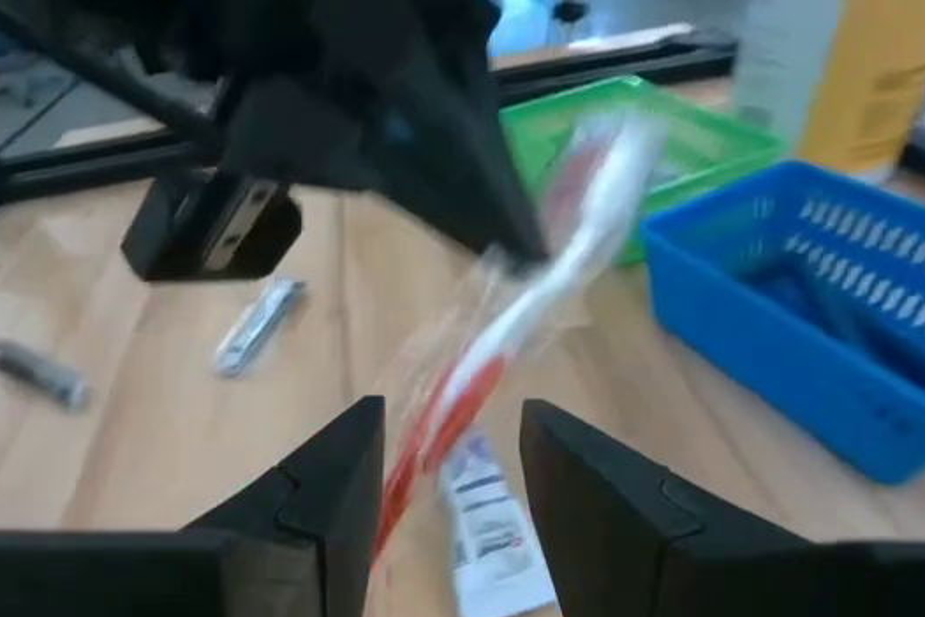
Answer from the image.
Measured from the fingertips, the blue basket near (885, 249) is 11.0 in away.
